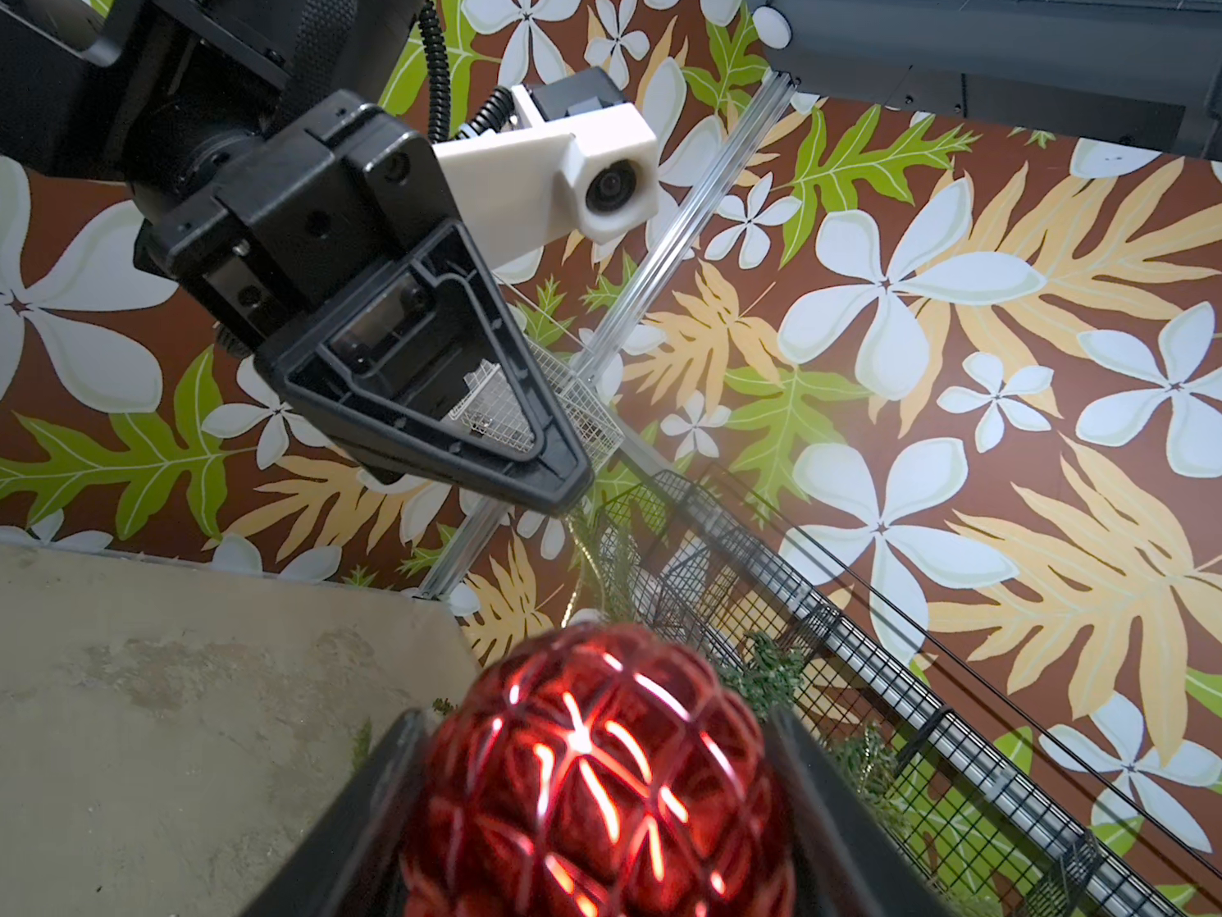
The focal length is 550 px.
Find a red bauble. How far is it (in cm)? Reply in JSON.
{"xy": [602, 803], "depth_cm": 6.4}
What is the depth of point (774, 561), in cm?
61.3
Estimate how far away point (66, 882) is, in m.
0.349
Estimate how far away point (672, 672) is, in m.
0.075
